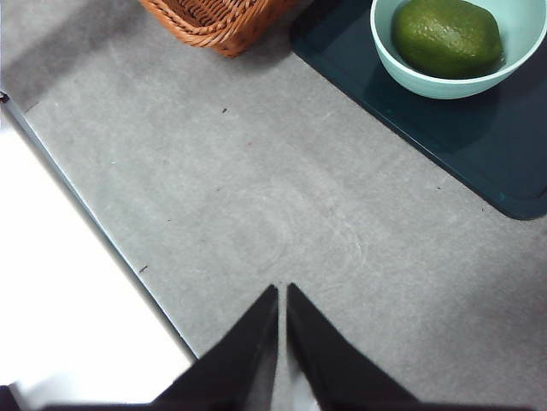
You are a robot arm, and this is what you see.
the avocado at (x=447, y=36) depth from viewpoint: 28.2 cm
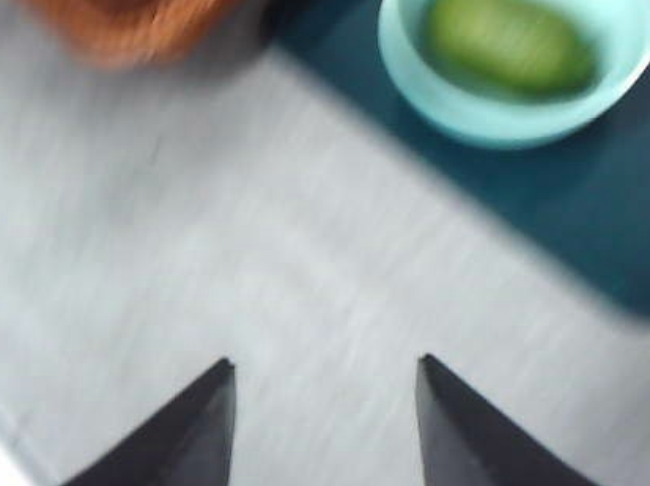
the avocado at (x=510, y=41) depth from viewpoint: 32.2 cm
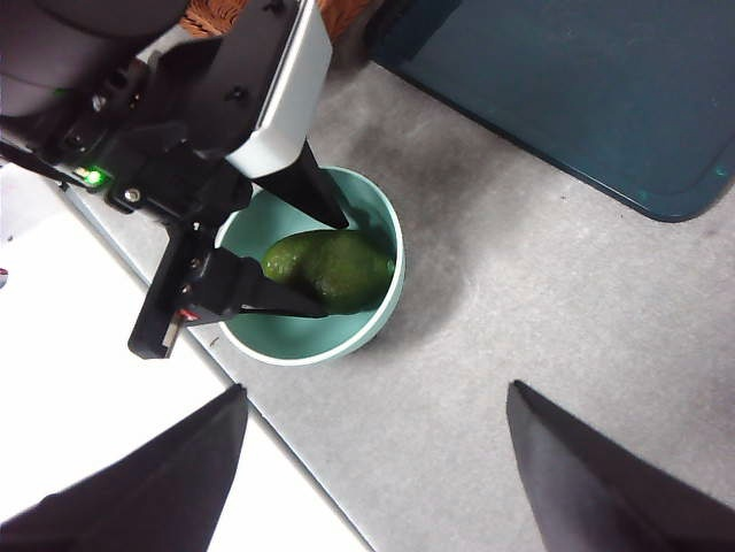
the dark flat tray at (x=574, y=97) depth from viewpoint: 33.1 cm
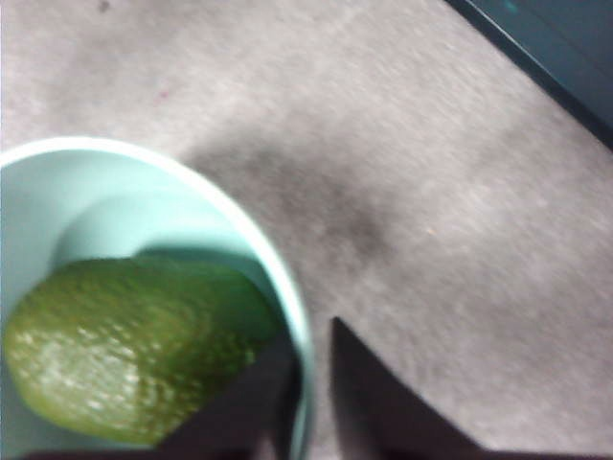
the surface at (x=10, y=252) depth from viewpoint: 13.1 cm
